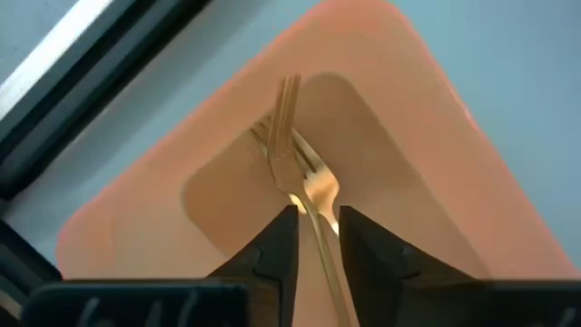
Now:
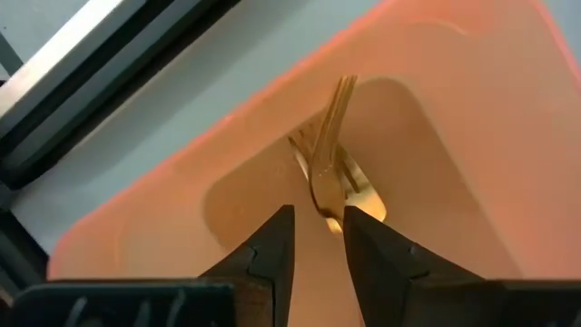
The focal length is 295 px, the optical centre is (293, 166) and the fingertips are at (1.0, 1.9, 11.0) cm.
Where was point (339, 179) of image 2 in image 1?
[297, 162]
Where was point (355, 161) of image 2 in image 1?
[308, 143]
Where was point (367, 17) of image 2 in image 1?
[305, 20]
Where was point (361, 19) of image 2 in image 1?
[301, 22]
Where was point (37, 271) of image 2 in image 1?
[38, 273]
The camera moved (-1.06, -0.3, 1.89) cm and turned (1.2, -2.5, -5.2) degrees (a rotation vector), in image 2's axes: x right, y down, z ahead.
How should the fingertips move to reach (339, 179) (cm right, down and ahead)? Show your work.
In image 1: (297, 162)
Lens distortion: small
Without the rotation = (297, 162) rotated by (-1.2, 2.5, 5.2) degrees = (310, 169)
Shift in x = 310 - 339 = -29 px
Pixels from centre = 310 - 293 = 17 px
Depth = (focal length * move right - pixels from centre * move ahead) / shift = (295 * (-1.06) - 17 * 1.89) / (-29) = (-312.7 - 32.13) / (-29) = -344.83 / (-29) = 11.9 cm
Right of the camera = (x - centre x) * depth / focal length = (339 - 293) * 11.9 / 295 = 1.9 cm
Down from the camera = (y - centre y) * depth / focal length = (179 - 166) * 11.9 / 295 = 0.5 cm
From the fingertips = (right, down, depth) - fingertips = (1.9, 0.5, 11.9) - (1.0, 1.9, 11.0) = (0.9, -1.4, 0.9) cm
Between the fingers? maybe
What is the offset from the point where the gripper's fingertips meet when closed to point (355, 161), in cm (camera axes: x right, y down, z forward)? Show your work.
In image 1: (308, 143)
Lens distortion: small
Without the rotation = (308, 143) rotated by (-1.2, 2.5, 5.2) degrees = (323, 151)
Shift in x = 323 - 355 = -32 px
Pixels from centre = 323 - 293 = 30 px
Depth = (focal length * move right - pixels from centre * move ahead) / shift = (295 * (-1.06) - 30 * 1.89) / (-32) = (-312.7 - 56.7) / (-32) = -369.4 / (-32) = 11.5 cm
Right of the camera = (x - centre x) * depth / focal length = (355 - 293) * 11.5 / 295 = 2.4 cm
Down from the camera = (y - centre y) * depth / focal length = (161 - 166) * 11.5 / 295 = -0.2 cm
From the fingertips = (right, down, depth) - fingertips = (2.4, -0.2, 11.5) - (1.0, 1.9, 11.0) = (1.4, -2.1, 0.5) cm
Between the fingers? maybe
